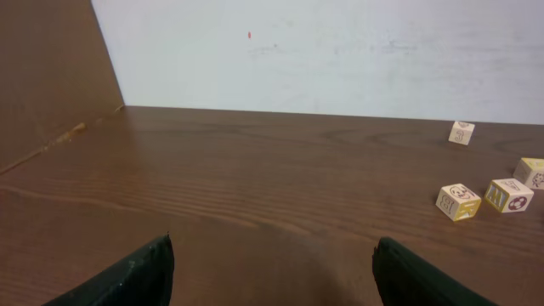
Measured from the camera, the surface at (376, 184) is 39.1 cm away.
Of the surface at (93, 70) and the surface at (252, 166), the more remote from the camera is the surface at (93, 70).
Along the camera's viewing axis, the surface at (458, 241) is 29.9 cm out.
